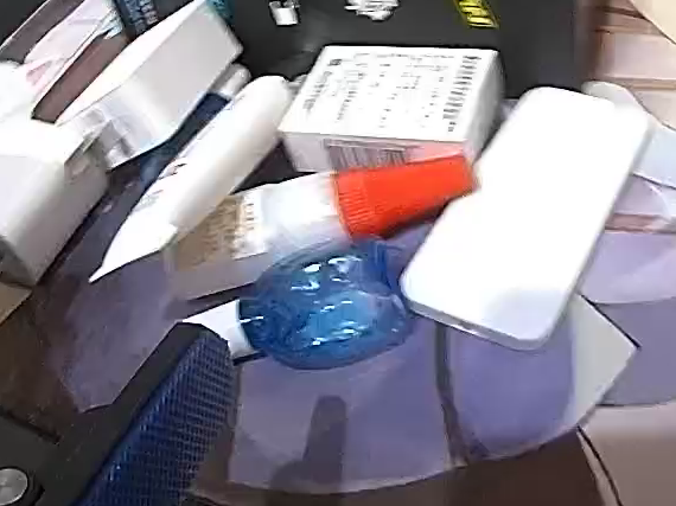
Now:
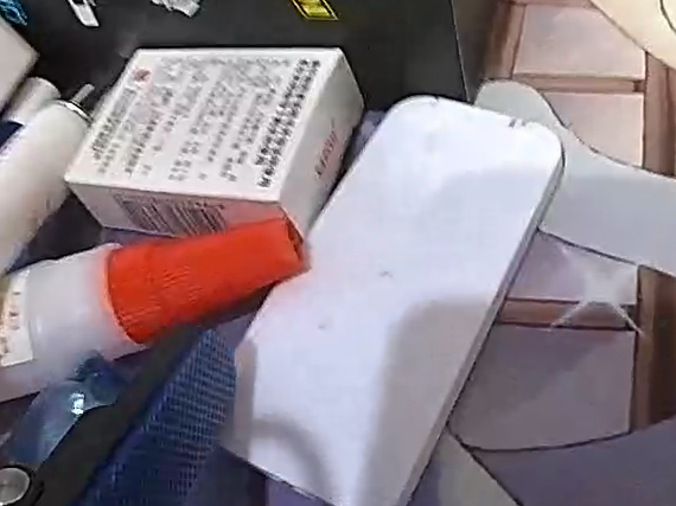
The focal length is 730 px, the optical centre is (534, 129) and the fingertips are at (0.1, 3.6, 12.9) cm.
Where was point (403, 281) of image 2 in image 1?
[543, 200]
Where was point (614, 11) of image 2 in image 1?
out of view
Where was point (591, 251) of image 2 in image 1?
[669, 187]
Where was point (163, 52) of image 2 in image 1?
[348, 48]
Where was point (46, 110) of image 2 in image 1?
[259, 81]
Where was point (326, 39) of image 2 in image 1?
[484, 42]
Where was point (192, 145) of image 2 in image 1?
[388, 106]
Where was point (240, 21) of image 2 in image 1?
[412, 28]
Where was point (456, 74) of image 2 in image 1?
[572, 73]
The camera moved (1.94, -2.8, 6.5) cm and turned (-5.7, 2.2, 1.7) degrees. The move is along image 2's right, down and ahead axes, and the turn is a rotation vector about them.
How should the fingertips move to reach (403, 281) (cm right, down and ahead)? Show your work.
Match in image 1: (543, 200)
Lens distortion: small
Without the rotation = (543, 200) rotated by (5.7, -2.2, -1.7) degrees = (516, 127)
Disparity in y = 127 - 281 = -154 px
Pixels from centre = 127 - 129 = -2 px
Depth = (focal length × move down - pixels from centre × move ahead) / disparity = (730 × (-2.8) - (-2) × 6.5) / (-154) = (-2044 - (-13)) / (-154) = -2031 / (-154) = 13.2 cm
Right of the camera = (x - centre x) × depth / focal length = (403 - 534) × 13.2 / 730 = -2.4 cm
Down from the camera = (y - centre y) × depth / focal length = (281 - 129) × 13.2 / 730 = 2.7 cm
From the fingertips = (right, down, depth) - fingertips = (-2.4, 2.7, 13.2) - (0.1, 3.6, 12.9) = (-2.5, -0.9, 0.3) cm
Would the fingertips close on that exact spot? maybe
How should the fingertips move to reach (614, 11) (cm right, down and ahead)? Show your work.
Match in image 1: out of view, so can't triangulate
Depth ≈ 18.5 cm
Right of the camera = (x - centre x) × depth / focal length = (614 - 534) × 18.5 / 730 = 2.0 cm
Down from the camera = (y - centre y) × depth / focal length = (11 - 129) × 18.5 / 730 = -3.0 cm
From the fingertips = (right, down, depth) - fingertips = (2.0, -3.0, 18.5) - (0.1, 3.6, 12.9) = (1.9, -6.6, 5.6) cm
Would the fingertips close on that exact spot? no
